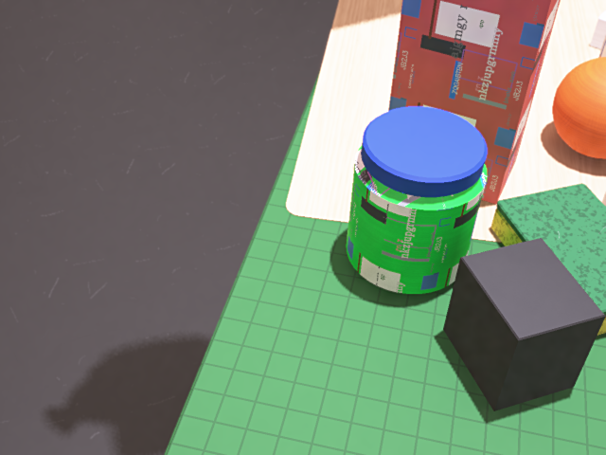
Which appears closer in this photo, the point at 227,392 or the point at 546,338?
the point at 546,338

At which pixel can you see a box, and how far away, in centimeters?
[521, 322], 42.4 centimeters

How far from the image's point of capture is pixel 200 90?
2048mm

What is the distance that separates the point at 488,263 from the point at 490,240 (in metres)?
0.114

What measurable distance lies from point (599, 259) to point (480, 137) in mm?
118

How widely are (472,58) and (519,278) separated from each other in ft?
0.532

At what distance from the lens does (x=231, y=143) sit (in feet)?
6.194

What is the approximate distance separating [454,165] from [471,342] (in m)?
0.105

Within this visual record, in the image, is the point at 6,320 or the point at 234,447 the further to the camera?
the point at 6,320

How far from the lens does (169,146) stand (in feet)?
6.139

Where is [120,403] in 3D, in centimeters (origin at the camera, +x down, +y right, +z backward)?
(29.8, -30.9, -134.7)

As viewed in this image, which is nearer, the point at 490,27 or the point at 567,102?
the point at 490,27

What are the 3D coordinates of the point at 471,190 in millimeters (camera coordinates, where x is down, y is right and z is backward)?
(-22, 101, -476)

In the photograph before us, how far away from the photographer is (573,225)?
541mm

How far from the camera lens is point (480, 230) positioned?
572 millimetres

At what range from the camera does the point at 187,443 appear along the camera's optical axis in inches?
17.27

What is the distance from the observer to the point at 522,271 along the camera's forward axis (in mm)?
452

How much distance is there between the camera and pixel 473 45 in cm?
52.1
